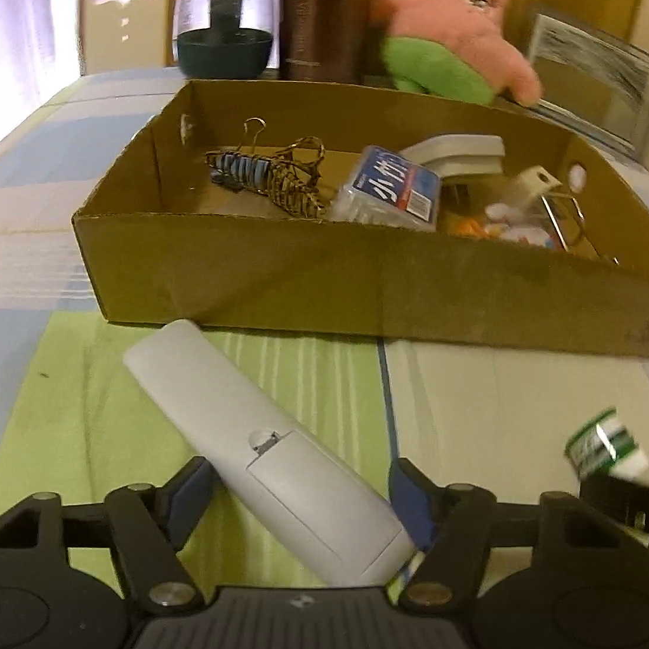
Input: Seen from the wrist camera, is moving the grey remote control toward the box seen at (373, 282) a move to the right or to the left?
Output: Right.
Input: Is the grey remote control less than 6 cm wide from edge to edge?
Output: Yes.
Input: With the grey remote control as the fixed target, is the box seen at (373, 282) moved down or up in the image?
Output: Down.
